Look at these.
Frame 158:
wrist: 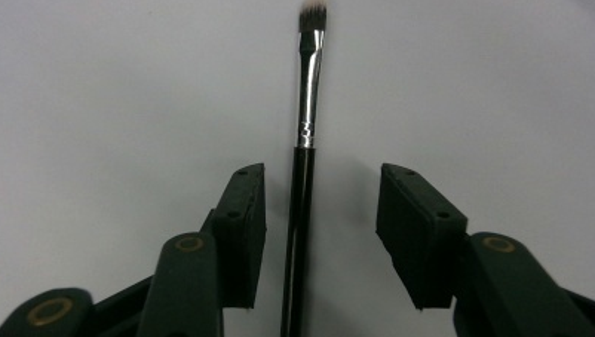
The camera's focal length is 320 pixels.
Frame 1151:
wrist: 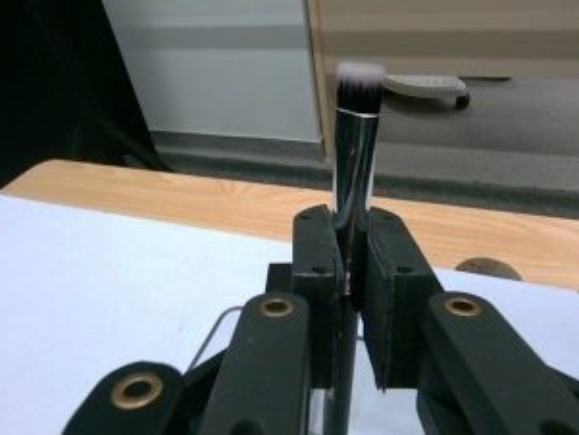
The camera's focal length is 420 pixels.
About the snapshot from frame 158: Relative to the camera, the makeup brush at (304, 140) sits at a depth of 114 mm.
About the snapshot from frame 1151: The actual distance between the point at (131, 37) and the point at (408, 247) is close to 1633 mm.
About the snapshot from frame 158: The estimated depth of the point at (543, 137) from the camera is 119 mm.
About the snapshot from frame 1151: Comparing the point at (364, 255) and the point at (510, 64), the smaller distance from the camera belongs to the point at (364, 255).
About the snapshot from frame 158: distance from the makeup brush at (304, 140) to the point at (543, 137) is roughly 89 mm
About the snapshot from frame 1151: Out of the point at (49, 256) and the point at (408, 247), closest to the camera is the point at (408, 247).
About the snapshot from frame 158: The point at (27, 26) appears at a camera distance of 113 mm.
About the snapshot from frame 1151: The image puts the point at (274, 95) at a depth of 1434 mm.
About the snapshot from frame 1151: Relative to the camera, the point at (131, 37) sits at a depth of 1476 mm.
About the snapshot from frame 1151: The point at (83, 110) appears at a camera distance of 1423 mm.
